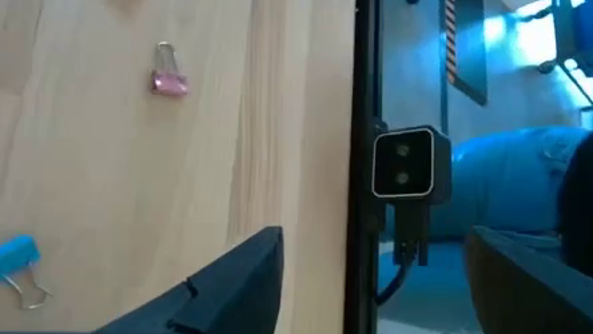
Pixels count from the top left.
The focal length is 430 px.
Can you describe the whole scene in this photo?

A light wooden tabletop fills the left side, with a pink binder clip and a blue binder clip lying on it. Past the table's dark edge on the right, there is a small black device with a cable, and a blue-tinted floor area beyond it. Dark gripper fingers reach in from the bottom of the view.

Estimate depth: the spot at 62,148. Give it in centimeters. Digits only.

17

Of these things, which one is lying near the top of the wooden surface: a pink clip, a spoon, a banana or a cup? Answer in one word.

Clip

Is the spot at 110,116 nearer to the camera than the blue clip @ 11,262, or the other way round?

blue clip @ 11,262

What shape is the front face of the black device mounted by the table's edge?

It is a square with rounded corners.

Depth estimate for the spot at 490,88, please. Give it in centimeters. Digits only.

224

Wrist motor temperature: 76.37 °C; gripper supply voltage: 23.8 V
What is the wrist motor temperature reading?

The wrist motor temperature is 76.37 °C.

